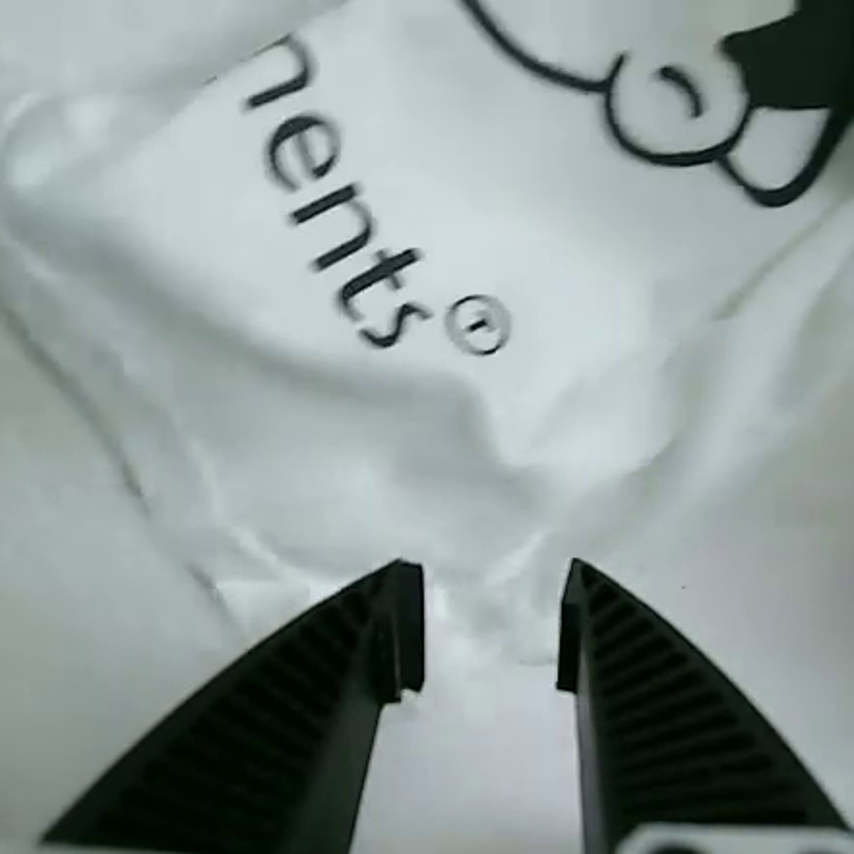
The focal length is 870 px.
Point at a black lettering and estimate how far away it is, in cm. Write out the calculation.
Pixel: (306, 126)
Endpoints: (268, 164), (337, 135)
Size in pixels = √((337 - 268)² + (164 - 135)²) = 75 px
Real size ≈ 1.5 cm
Depth = focal length × real size / size in pixels = 870 × 1.5 / 75 = 17.4 cm
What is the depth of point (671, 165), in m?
0.173
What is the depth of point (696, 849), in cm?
7.6
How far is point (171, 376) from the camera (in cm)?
19.0
